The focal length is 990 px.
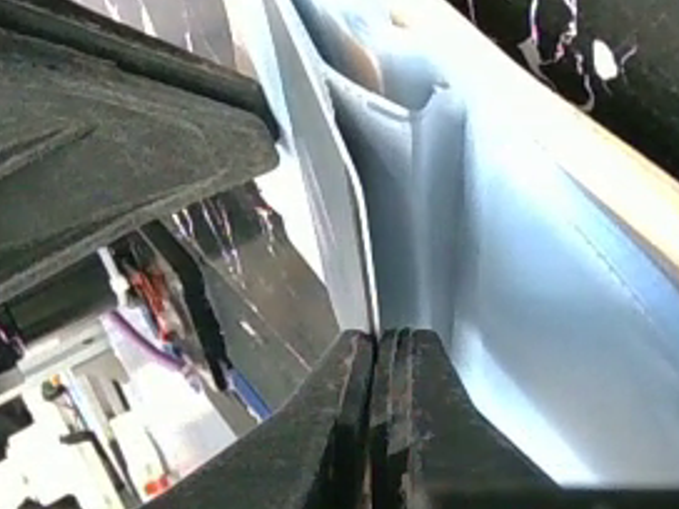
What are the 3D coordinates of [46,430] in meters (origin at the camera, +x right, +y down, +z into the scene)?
(-0.399, 0.241, 1.395)

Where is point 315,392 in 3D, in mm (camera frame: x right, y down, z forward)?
(-2, 16, 112)

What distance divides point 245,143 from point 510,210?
0.075m

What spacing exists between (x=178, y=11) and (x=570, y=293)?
0.156m

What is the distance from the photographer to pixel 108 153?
0.188m

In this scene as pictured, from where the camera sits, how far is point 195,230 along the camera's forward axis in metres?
0.346

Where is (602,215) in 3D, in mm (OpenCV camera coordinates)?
(30, -4, 110)

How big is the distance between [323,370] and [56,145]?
8.5cm

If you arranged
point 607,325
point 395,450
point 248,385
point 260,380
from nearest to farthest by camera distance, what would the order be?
point 395,450 < point 607,325 < point 260,380 < point 248,385

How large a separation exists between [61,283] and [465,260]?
0.337 meters

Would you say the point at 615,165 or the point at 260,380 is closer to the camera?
the point at 615,165

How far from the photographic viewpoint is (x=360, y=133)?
0.143 m

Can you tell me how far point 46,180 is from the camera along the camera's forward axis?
0.190m

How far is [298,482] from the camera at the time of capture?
85 mm

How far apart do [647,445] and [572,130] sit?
4.2 centimetres

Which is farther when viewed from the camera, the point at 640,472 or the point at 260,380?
the point at 260,380

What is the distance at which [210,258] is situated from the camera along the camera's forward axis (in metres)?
0.347

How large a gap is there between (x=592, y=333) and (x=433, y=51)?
0.139ft

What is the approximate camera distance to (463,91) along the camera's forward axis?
12.6cm

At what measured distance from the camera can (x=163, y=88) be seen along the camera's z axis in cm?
18.5

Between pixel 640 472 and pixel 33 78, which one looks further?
pixel 33 78

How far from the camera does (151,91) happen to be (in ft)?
0.597

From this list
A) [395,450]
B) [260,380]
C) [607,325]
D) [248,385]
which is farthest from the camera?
[248,385]
